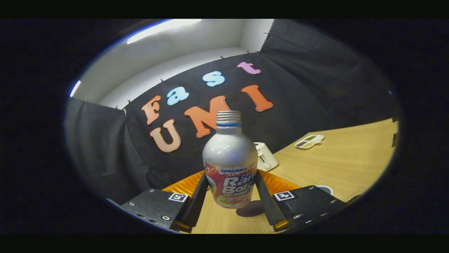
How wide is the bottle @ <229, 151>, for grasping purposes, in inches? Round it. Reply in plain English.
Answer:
Something like 2 inches.
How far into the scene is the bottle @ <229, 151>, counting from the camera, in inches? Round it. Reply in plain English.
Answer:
The bottle @ <229, 151> sits about 4 inches away.
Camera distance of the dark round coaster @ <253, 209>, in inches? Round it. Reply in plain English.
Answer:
Its depth is about 9 inches.
